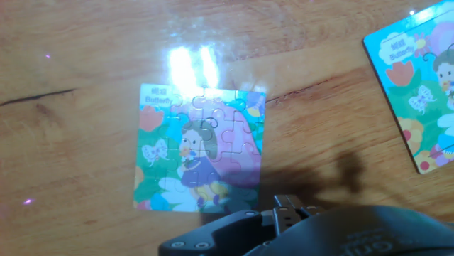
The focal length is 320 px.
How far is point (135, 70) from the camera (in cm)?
30.9
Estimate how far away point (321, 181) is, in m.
0.322
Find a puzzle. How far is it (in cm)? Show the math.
Pixel: (201, 123)
Endpoints: (195, 211), (203, 88)
Apparent size = √((203 - 195)² + (211 - 88)²) = 123 px
Real size ≈ 12.0 cm
Distance = focal length · real size / apparent size = 320 · 12.0 / 123 = 31.2 cm
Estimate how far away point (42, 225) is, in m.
0.310
